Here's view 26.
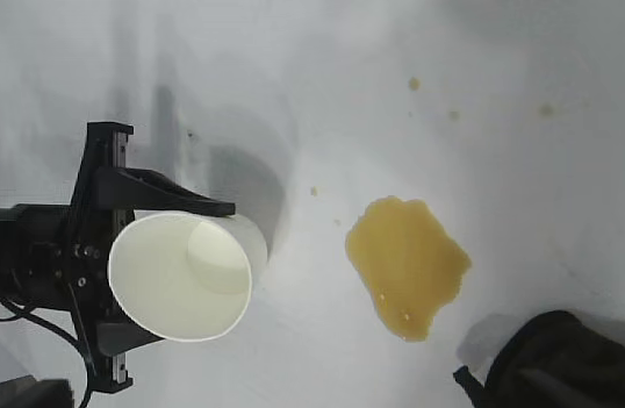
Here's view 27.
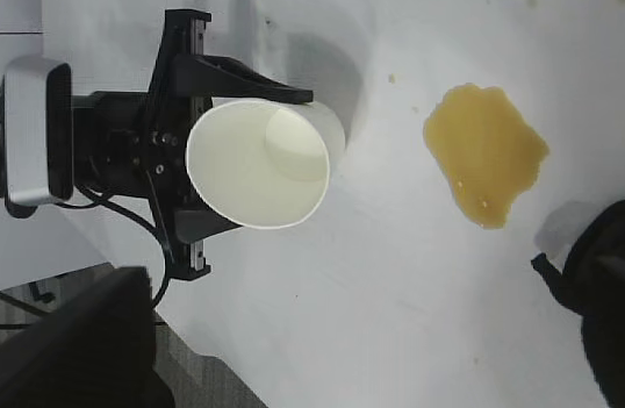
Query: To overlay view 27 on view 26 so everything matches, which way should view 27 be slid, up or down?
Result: Down.
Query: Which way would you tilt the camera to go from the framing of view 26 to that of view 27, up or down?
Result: Down.
